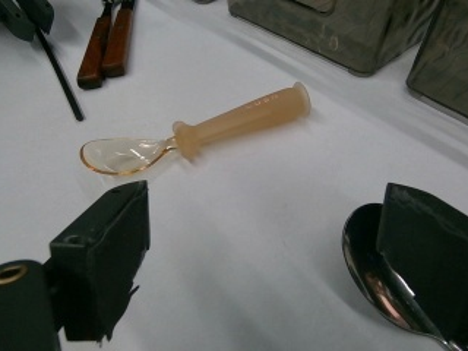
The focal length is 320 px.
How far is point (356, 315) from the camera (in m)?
0.121
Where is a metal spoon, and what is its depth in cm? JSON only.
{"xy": [383, 288], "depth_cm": 11.1}
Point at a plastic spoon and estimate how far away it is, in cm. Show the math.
Location: (119, 157)
Endpoints: (86, 166), (310, 102)
Apparent size = sqrt((310 - 86)^2 + (166 - 102)^2) = 233 px
Actual size: about 13.4 cm
Distance = focal length * actual size / apparent size = 320 * 13.4 / 233 = 18.4 cm
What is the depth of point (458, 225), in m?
0.068
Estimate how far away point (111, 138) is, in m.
0.196
